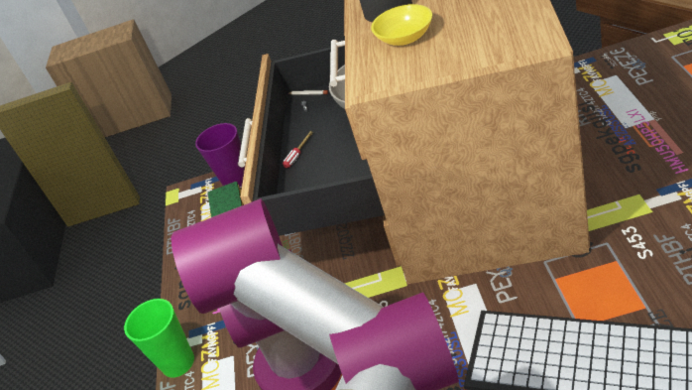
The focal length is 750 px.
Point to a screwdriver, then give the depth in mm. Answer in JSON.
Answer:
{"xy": [294, 153], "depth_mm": 1301}

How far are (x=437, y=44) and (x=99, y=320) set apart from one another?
2.005m

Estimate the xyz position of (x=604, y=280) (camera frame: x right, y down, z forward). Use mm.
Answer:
(378, 125, 1121)

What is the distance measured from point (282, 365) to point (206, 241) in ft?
1.005

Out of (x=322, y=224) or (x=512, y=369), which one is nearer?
(x=512, y=369)

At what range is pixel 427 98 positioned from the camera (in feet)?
3.206

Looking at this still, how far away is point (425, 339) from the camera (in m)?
0.775

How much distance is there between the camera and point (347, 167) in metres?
1.256

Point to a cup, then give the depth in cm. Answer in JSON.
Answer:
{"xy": [224, 155], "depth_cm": 145.1}

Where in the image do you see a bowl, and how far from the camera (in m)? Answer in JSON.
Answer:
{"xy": [402, 24], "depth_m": 1.090}

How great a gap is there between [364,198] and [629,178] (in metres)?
0.458

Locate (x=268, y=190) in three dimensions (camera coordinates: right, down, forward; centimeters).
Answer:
(-12.5, -0.8, 120.6)

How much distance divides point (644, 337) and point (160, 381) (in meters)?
0.724

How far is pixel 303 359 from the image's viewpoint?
1078mm

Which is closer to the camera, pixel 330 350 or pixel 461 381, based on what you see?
pixel 330 350

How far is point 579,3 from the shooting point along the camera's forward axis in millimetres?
2425

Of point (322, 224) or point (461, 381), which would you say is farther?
point (322, 224)

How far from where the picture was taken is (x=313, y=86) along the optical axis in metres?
1.463

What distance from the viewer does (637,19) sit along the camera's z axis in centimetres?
228.5

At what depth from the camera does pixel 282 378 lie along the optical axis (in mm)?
1098
